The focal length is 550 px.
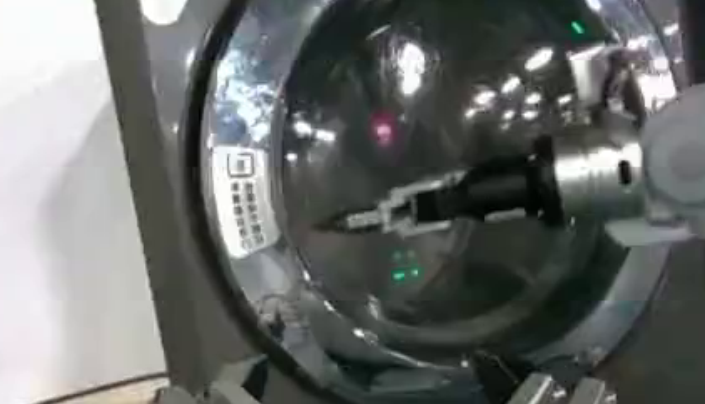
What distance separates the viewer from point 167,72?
55.2cm

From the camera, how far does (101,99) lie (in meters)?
1.31

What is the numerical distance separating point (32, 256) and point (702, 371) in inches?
50.99

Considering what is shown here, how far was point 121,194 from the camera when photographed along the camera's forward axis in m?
1.31

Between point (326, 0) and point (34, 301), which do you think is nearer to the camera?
point (326, 0)

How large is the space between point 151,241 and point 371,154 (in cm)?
24.5

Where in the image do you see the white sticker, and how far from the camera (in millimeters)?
(246, 197), 550 millimeters

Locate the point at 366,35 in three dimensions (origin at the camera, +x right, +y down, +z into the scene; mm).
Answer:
(15, -172, 587)

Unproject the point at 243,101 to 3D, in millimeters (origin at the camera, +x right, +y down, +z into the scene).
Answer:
(-107, -98, 549)

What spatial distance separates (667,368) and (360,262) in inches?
16.35

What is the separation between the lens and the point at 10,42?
1.25 meters

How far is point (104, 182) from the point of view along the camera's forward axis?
1.30 meters

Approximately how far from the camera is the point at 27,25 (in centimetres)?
126.2

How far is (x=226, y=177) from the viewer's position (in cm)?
54.7

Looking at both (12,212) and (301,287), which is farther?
(12,212)

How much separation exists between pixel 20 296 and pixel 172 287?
87.8 centimetres

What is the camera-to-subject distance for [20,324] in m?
1.21

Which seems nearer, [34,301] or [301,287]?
[301,287]
